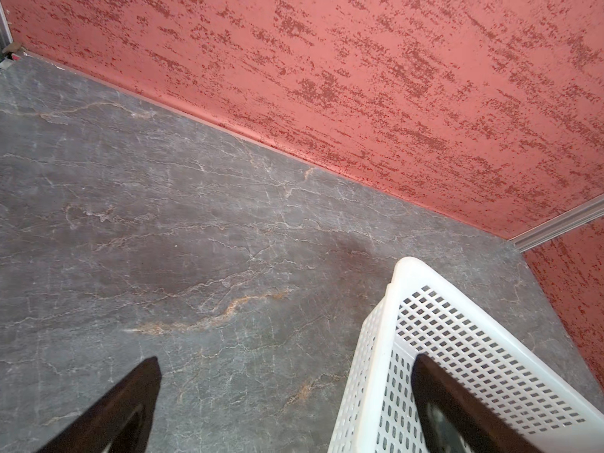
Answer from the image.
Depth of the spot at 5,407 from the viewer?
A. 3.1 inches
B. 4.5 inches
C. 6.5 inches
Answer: C.
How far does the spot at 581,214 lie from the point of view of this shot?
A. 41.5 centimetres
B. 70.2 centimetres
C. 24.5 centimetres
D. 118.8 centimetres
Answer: B.
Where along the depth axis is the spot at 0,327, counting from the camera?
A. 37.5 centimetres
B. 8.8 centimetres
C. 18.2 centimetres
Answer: C.
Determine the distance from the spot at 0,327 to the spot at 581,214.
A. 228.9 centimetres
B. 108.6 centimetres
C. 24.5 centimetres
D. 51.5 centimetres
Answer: B.
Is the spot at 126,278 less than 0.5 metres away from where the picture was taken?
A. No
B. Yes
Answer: B.
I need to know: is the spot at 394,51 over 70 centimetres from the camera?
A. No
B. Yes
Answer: A.
